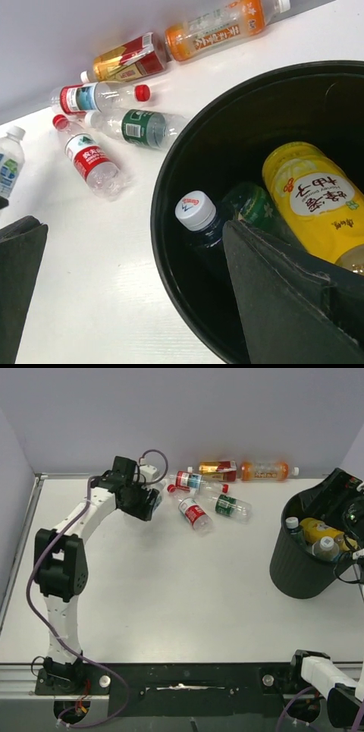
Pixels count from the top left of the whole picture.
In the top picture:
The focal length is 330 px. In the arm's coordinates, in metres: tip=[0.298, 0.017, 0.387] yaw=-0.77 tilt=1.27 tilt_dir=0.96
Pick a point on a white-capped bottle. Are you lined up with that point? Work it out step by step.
White-capped bottle: pixel (196, 212)
Going straight down, the gripper lands at: (215, 261)
Gap right in the picture ≈ -0.008 m
Gap up in the picture ≈ 0.038 m
Picture right, in the arm's axes = (cos(yaw), sin(yaw)) = (cos(-0.77), sin(-0.77)) = (0.718, -0.696)
Picture up, in the arm's axes = (-sin(yaw), cos(yaw)) = (0.696, 0.718)
Move = gap right · picture right + gap up · picture up = -0.008 · (0.718, -0.696) + 0.038 · (0.696, 0.718) = (0.021, 0.033) m
New position = tip + move = (0.298, 0.017) + (0.021, 0.033) = (0.319, 0.050) m
Distance to move = √(0.021² + 0.033²) = 0.039 m
Lined up (within 0.02 m)? 0.039 ≥ 0.02, so no
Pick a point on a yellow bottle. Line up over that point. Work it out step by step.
Yellow bottle: pixel (324, 205)
Going straight down, the gripper lands at: (215, 261)
Gap right in the picture ≈ 0.088 m
Gap up in the picture ≈ 0.034 m
Picture right, in the arm's axes = (cos(yaw), sin(yaw)) = (cos(-0.77), sin(-0.77)) = (0.718, -0.696)
Picture up, in the arm's axes = (-sin(yaw), cos(yaw)) = (0.696, 0.718)
Move = gap right · picture right + gap up · picture up = 0.088 · (0.718, -0.696) + 0.034 · (0.696, 0.718) = (0.087, -0.037) m
New position = tip + move = (0.298, 0.017) + (0.087, -0.037) = (0.385, -0.020) m
Distance to move = √(0.087² + (-0.037)²) = 0.095 m
Lined up to begin with (within 0.02 m)? 0.095 ≥ 0.02, so no
